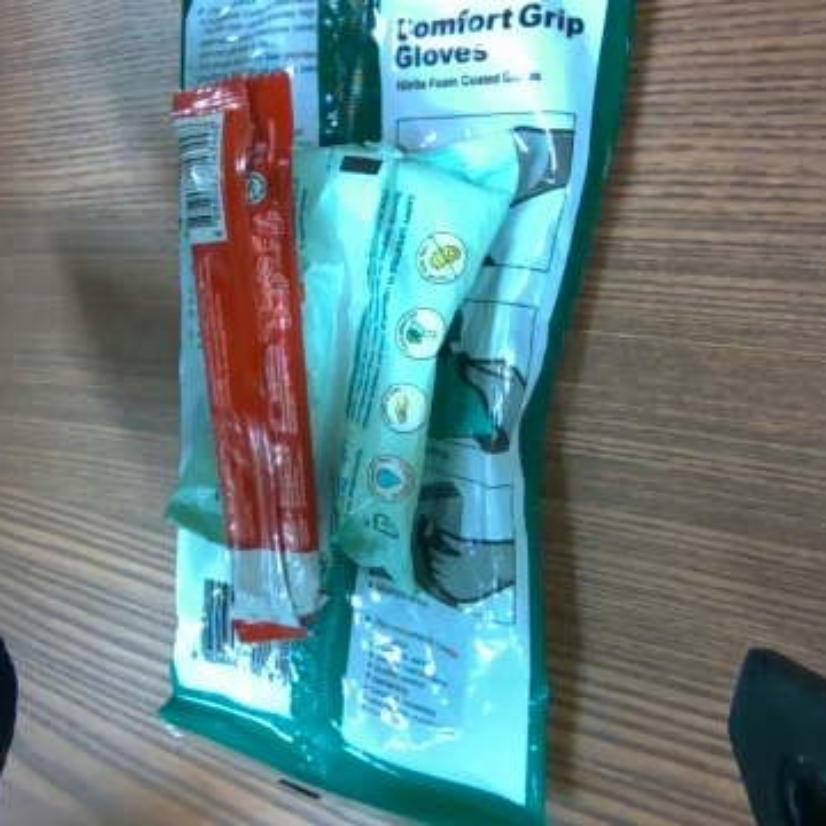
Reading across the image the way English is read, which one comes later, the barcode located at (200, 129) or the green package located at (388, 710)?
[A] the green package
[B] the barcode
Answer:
[A]
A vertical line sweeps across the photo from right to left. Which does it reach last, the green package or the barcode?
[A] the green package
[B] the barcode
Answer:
[B]
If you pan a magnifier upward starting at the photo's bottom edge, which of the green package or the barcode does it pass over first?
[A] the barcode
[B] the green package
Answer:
[B]
